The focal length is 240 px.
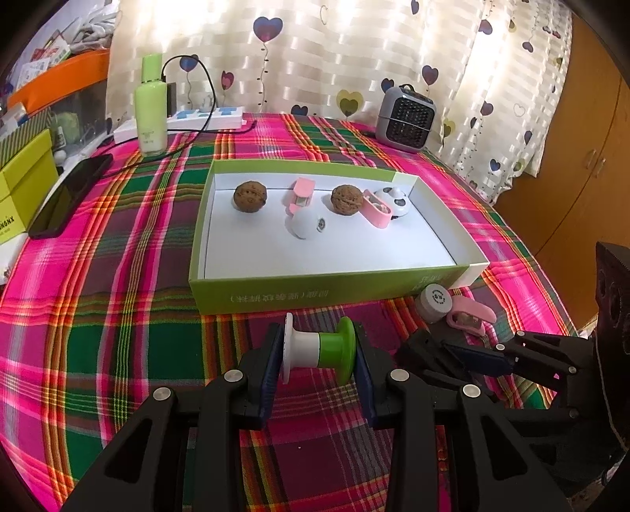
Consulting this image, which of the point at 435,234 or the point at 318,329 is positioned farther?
the point at 435,234

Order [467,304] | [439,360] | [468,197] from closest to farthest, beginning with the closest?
1. [439,360]
2. [467,304]
3. [468,197]

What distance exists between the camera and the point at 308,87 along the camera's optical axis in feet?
1.491

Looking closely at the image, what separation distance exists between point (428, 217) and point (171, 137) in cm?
40.8

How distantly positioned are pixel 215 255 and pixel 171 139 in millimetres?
288

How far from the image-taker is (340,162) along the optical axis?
322mm

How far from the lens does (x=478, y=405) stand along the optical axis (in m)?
0.056

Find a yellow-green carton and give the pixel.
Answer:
(24, 193)

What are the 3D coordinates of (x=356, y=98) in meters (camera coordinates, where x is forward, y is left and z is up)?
(0.502, -0.105, 0.429)

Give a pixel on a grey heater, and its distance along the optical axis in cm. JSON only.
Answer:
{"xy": [406, 118], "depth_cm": 38.6}

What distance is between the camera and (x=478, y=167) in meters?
0.748

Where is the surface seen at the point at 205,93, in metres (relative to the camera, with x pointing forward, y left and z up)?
(0.408, 0.251, 0.399)

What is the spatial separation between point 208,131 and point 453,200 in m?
0.422

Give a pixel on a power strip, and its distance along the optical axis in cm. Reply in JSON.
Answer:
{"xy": [202, 117], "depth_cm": 32.5}

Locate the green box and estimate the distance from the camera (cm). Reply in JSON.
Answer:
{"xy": [315, 292], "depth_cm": 14.6}

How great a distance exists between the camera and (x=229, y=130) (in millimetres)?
354

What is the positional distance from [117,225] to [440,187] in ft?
1.486

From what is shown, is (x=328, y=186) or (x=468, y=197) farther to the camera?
(x=468, y=197)

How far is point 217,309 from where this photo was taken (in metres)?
0.138

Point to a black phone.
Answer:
[69,195]

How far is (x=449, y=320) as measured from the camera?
17.1 centimetres

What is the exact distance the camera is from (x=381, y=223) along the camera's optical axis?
23.1 centimetres

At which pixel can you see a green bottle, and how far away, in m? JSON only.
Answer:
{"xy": [152, 106], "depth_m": 0.212}
